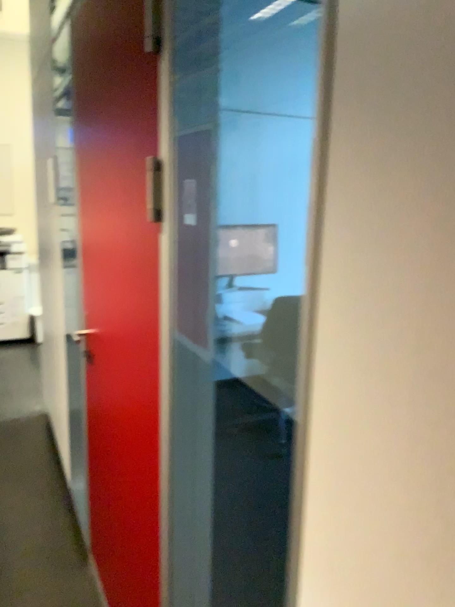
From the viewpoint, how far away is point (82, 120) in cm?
165

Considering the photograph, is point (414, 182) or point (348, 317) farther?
point (348, 317)

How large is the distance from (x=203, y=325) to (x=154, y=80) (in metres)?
0.52

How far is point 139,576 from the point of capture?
1.55 meters

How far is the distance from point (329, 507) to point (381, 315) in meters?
0.22

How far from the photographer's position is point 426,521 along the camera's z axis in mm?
414

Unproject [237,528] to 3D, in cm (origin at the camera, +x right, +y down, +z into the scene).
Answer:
(2, 50, 111)

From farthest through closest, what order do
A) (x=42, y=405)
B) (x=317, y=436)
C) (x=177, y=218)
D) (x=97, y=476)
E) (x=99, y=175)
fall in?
(x=42, y=405), (x=97, y=476), (x=99, y=175), (x=177, y=218), (x=317, y=436)

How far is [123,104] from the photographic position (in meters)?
1.24

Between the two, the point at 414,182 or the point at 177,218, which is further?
the point at 177,218

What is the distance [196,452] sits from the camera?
1.03 m

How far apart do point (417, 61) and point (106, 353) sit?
4.70 feet

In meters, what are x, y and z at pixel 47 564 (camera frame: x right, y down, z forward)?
(-0.75, 1.12, 2.14)

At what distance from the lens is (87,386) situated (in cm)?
203

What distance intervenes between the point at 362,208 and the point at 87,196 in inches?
55.6

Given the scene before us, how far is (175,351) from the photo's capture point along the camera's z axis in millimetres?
999

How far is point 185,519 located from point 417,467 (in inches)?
30.4

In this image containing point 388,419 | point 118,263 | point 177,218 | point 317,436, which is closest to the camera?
point 388,419

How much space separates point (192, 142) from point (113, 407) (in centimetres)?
100

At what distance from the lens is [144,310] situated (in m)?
1.17

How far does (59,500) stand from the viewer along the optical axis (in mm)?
2580

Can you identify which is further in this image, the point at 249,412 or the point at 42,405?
the point at 42,405

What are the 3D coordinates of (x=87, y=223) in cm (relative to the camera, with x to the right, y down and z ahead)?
(-48, -26, 176)
